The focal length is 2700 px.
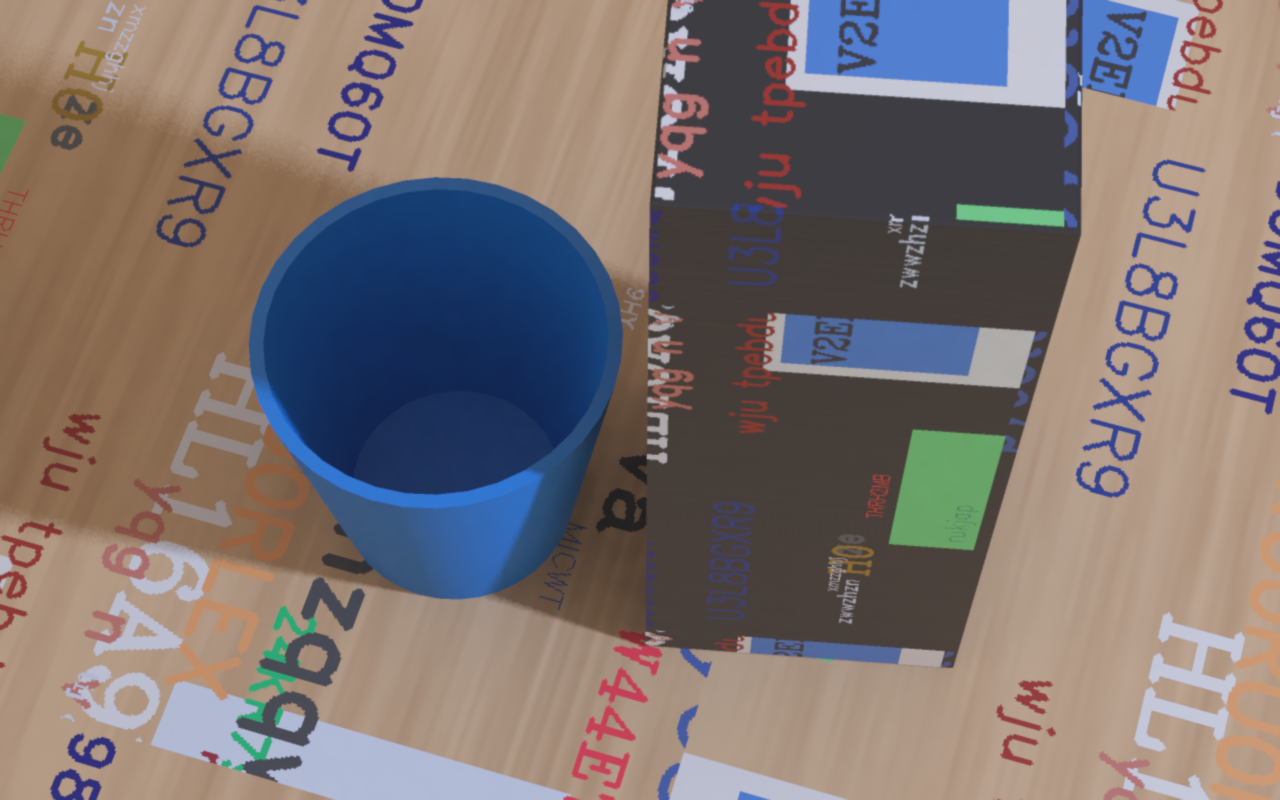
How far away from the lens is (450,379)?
62.9 centimetres

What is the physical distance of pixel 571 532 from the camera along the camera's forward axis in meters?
0.62

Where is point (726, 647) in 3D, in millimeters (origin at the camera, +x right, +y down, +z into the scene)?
(19, 56, 606)

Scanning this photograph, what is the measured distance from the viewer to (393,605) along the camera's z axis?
61.3 cm

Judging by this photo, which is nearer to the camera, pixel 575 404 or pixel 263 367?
pixel 263 367

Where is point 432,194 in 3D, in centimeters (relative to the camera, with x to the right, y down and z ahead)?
(-4.4, -4.4, 57.5)

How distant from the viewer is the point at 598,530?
0.62 meters

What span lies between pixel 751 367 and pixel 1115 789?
168 millimetres

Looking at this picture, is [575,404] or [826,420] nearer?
[826,420]

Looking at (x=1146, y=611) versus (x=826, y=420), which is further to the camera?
(x=1146, y=611)

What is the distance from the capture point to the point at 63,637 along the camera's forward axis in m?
0.61

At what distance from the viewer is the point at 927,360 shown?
47.5cm

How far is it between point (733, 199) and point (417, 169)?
0.24 m

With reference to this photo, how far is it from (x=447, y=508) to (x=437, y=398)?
9.4 centimetres

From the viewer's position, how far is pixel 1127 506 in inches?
24.60

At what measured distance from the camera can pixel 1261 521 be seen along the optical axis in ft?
2.04

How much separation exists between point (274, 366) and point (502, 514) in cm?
5.8
